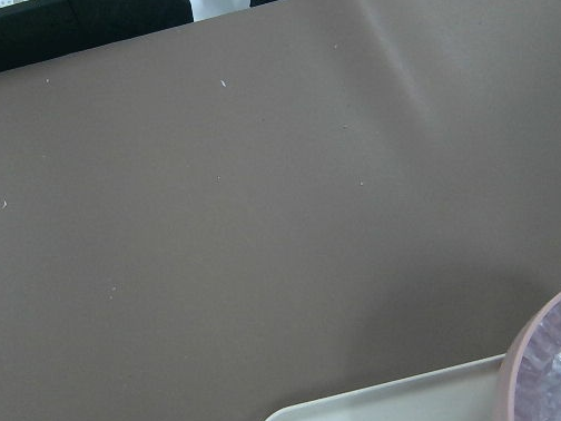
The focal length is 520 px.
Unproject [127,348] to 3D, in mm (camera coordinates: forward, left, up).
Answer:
(396, 119, -106)

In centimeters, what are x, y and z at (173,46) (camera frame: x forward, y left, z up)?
(49.8, 10.2, 15.6)

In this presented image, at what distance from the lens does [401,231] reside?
1.444 feet

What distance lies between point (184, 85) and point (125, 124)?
65 millimetres

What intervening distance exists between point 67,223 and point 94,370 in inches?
4.89

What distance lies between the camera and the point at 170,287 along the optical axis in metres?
0.41

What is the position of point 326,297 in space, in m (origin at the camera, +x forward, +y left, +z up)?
(0.416, -0.037, -0.071)

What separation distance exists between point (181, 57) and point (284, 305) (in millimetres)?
254

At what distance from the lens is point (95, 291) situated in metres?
0.41

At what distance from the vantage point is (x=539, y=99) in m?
0.49

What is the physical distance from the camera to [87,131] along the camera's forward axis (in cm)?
46.2

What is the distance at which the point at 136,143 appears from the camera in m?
0.46

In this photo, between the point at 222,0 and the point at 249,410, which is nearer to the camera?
the point at 249,410

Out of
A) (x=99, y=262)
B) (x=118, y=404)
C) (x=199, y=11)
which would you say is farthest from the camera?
(x=199, y=11)

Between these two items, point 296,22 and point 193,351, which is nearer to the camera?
point 193,351

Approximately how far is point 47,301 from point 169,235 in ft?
0.36

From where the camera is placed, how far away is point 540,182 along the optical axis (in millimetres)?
462

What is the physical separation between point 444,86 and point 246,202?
220 millimetres

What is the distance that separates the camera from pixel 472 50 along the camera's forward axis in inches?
20.10

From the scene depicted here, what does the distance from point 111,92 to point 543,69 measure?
409mm

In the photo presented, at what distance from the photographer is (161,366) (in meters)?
0.39

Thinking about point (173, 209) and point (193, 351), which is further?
point (173, 209)

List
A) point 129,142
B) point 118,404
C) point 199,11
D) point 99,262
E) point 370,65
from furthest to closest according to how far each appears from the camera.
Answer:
point 199,11 > point 370,65 > point 129,142 > point 99,262 > point 118,404
